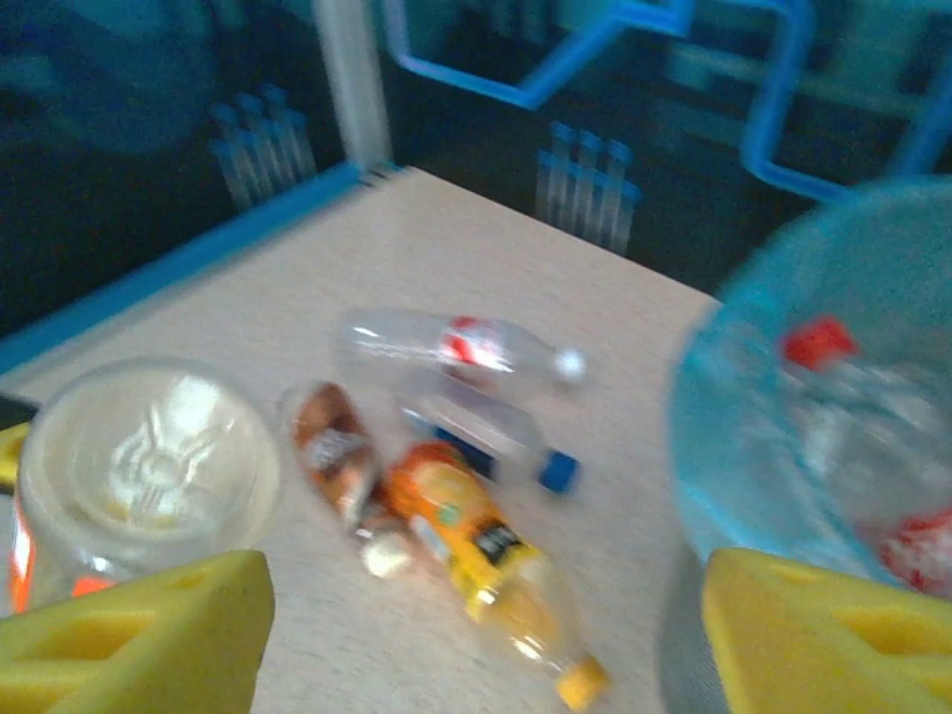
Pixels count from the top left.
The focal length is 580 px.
**Question:** Check whether the red label located at (x=917, y=551) sits less than 0.094 metres away from the jaw tips. (Y/N)
**Answer:** N

**Question:** How far off is the red cap from the hand's fingertips? Tell me briefly.
**Answer:** Measured from the fingertips, the red cap is 0.207 metres away.

